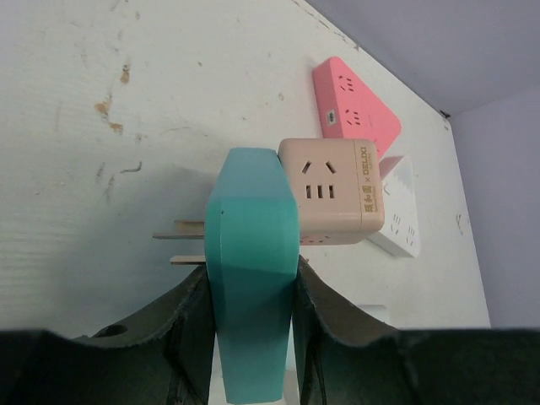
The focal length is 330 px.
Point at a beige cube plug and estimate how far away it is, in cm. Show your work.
Position in the image: (332, 173)
Opposite edges: (325, 138), (340, 244)
Size in the image = sqrt((340 - 325)**2 + (244 - 138)**2) = 107 px
Physical size ~ 6.3 cm
Depth = focal length * physical size / size in the image = 330 * 6.3 / 107 = 19.4 cm
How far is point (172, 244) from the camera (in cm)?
22.0
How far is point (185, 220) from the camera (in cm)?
21.3
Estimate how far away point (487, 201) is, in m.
0.788
